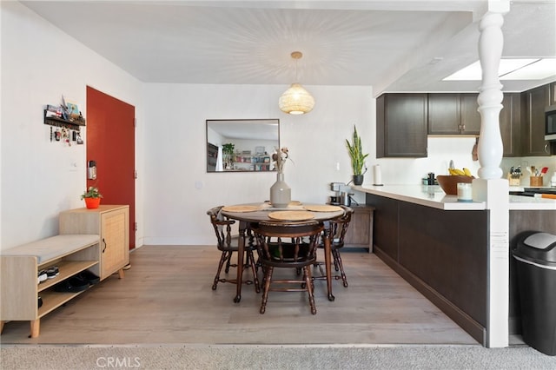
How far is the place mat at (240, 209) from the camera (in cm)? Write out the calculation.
Edge pixels: (221, 209), (258, 209)
Actual size: about 37.0 cm
Size in pixels = 258 - 221 = 37 px
Focal length: about 280 px
Depth = focal length * actual size / size in pixels = 280 * 37.0 / 37 = 280.0 cm
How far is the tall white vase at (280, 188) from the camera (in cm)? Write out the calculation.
Edge pixels: (280, 172), (280, 207)
Actual size: about 36.3 cm
Size in pixels = 207 - 172 = 35 px
Depth = focal length * actual size / size in pixels = 280 * 36.3 / 35 = 290.4 cm
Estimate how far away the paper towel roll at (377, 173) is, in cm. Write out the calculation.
Edge pixels: (377, 164), (378, 185)
Actual size: about 32.9 cm
Size in pixels = sqrt((378 - 377)^2 + (185 - 164)^2) = 21 px
Depth = focal length * actual size / size in pixels = 280 * 32.9 / 21 = 438.7 cm
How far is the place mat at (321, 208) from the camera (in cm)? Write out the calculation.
Edge pixels: (304, 208), (342, 208)
Actual size: about 38.7 cm
Size in pixels = 342 - 304 = 38 px
Depth = focal length * actual size / size in pixels = 280 * 38.7 / 38 = 285.2 cm
